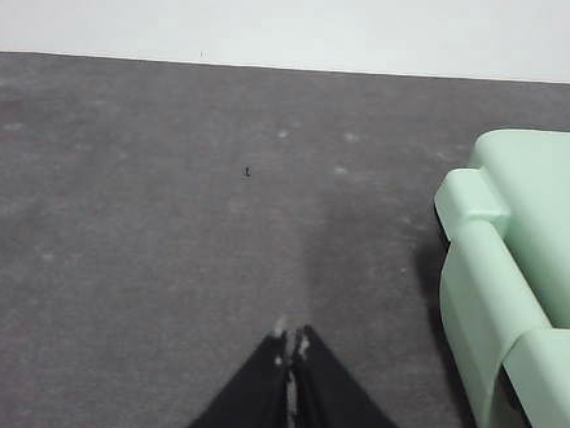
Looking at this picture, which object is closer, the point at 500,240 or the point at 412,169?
the point at 500,240

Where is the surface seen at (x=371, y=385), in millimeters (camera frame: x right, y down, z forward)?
(42, 83, 287)

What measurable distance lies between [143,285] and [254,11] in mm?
433

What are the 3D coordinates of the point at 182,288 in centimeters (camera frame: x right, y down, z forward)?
(-6.0, 4.3, 34.3)

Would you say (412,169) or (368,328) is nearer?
(368,328)

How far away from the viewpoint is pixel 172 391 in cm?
27.8

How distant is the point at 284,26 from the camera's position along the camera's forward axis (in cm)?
68.3

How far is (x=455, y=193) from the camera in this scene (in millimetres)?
297

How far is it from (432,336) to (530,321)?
10.3cm

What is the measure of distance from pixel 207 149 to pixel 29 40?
0.33 meters

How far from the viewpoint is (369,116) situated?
0.59 metres

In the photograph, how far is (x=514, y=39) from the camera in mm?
692

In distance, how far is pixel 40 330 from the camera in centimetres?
30.7

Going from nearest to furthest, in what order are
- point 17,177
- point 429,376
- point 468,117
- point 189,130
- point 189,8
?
point 429,376 → point 17,177 → point 189,130 → point 468,117 → point 189,8

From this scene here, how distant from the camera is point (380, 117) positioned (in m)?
0.59

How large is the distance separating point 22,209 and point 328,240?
209 mm

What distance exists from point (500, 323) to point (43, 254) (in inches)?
10.50

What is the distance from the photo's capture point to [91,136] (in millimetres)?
511

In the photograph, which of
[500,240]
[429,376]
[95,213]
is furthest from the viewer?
[95,213]

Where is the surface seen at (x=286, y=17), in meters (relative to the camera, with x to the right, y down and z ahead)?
(0.002, -0.227, 0.677)

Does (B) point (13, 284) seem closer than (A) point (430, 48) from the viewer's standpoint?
Yes

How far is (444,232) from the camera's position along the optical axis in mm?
308

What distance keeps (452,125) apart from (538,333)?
0.40m
